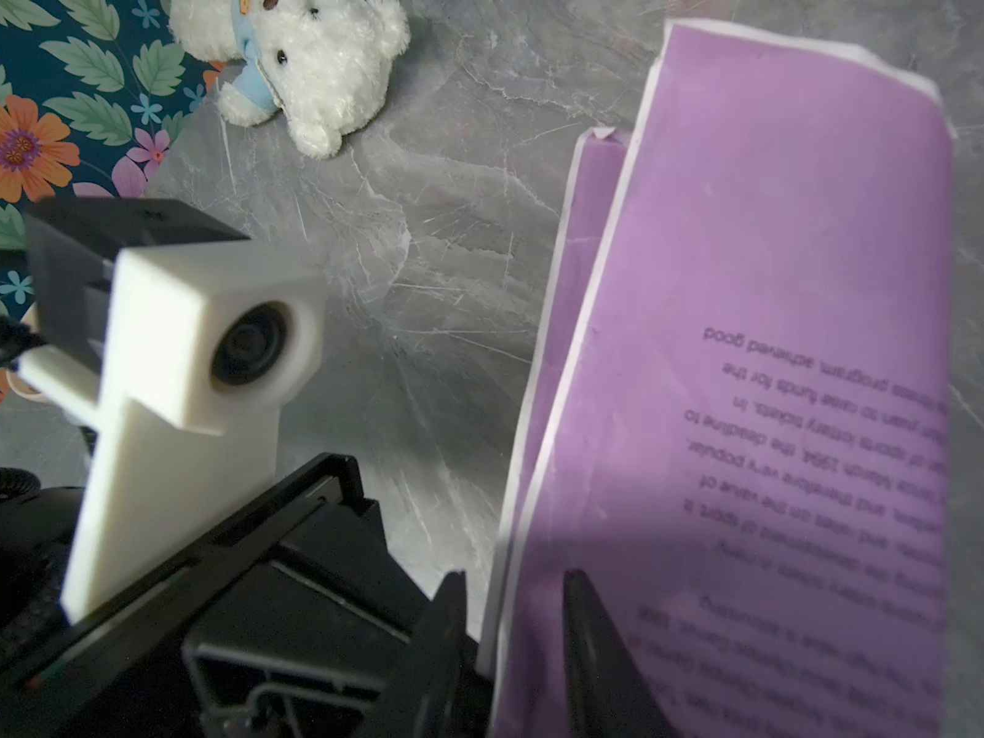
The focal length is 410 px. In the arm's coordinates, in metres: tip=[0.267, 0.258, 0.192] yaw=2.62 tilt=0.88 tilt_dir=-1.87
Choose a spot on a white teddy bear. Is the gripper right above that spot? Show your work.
White teddy bear: at (318, 50)
Spot straight below the gripper: (504, 594)
Offset right in the image ≈ -0.195 m
Offset up in the image ≈ 0.382 m
Image right, in the arm's axes = (cos(yaw), sin(yaw)) = (cos(2.62), sin(2.62)) = (-0.867, 0.498)
Image up, in the arm's axes = (-sin(yaw), cos(yaw)) = (-0.498, -0.867)
Move = offset right × image right + offset up × image up = -0.195 × (-0.867, 0.498) + 0.382 × (-0.498, -0.867) = (-0.021, -0.428) m
New position = tip + move = (0.267, 0.258) + (-0.021, -0.428) = (0.246, -0.170) m
Length of the move = √((-0.021)² + (-0.428)²) = 0.429 m
Lined up (within 0.02 m)? 0.429 ≥ 0.02, so no
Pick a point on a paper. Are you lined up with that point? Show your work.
Paper: at (740, 480)
Spot straight below the gripper: (504, 594)
Offset right in the image ≈ 0.056 m
Offset up in the image ≈ 0.024 m
Image right, in the arm's axes = (cos(yaw), sin(yaw)) = (cos(2.62), sin(2.62)) = (-0.867, 0.498)
Image up, in the arm's axes = (-sin(yaw), cos(yaw)) = (-0.498, -0.867)
Move = offset right × image right + offset up × image up = 0.056 × (-0.867, 0.498) + 0.024 × (-0.498, -0.867) = (-0.061, 0.007) m
New position = tip + move = (0.267, 0.258) + (-0.061, 0.007) = (0.206, 0.265) m
Length of the move = √((-0.061)² + 0.007²) = 0.061 m
Lined up (within 0.02 m)? 0.061 ≥ 0.02, so no
